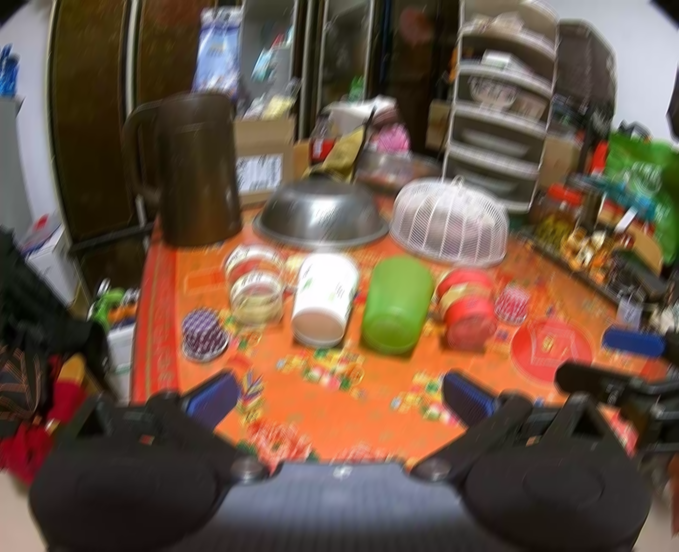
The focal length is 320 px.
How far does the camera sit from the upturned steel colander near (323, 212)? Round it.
About 50 cm from the camera.
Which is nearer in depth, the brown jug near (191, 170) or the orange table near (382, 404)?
That would be the orange table.
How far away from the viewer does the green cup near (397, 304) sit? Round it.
About 29 cm.
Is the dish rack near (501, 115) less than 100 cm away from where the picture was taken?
yep
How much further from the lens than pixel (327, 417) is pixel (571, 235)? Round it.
24 cm, approximately.
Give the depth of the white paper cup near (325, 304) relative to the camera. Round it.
The camera is 29 cm from the white paper cup near (325, 304).
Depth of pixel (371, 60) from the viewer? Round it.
It's 99 cm away.
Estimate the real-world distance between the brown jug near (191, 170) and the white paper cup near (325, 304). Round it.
Roughly 33 cm in a straight line.
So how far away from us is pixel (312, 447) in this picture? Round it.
That's 23 cm.
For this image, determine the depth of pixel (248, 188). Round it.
It's about 62 cm away.
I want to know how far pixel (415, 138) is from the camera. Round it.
That's 130 cm.
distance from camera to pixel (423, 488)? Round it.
Looks like 5 cm.
